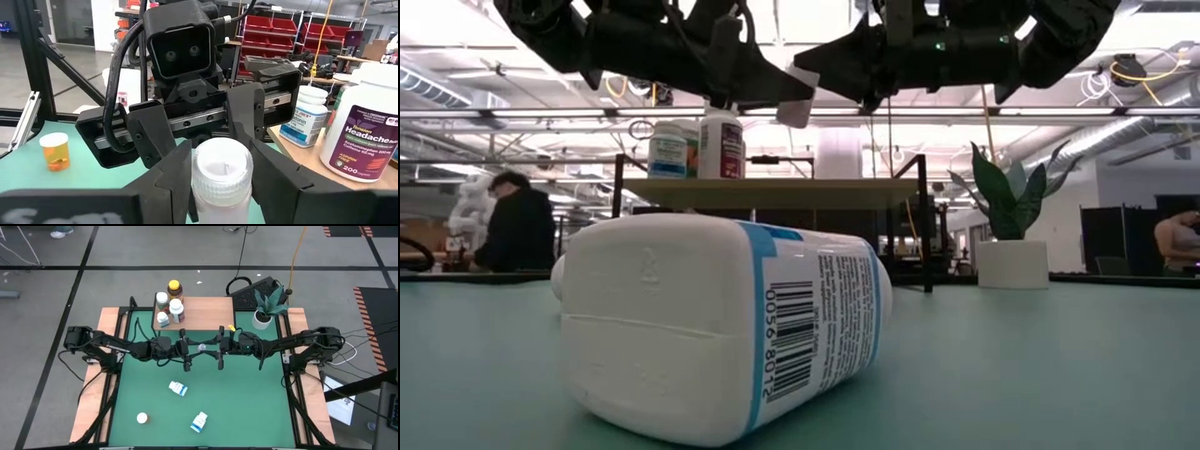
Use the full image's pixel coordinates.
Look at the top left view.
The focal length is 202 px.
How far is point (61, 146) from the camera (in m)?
0.39
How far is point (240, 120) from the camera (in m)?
0.14
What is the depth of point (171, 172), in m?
0.07
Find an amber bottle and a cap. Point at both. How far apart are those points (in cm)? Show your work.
Amber bottle: pixel (53, 152), depth: about 38.5 cm
Cap: pixel (221, 168), depth: about 9.6 cm
Gap across the image: about 29.8 cm
Depth gap = 38.5 - 9.6 = 28.9 cm
Distance = sqrt(gap across the image^2 + depth gap^2) = sqrt(29.8^2 + 28.9^2) = 41.5 cm
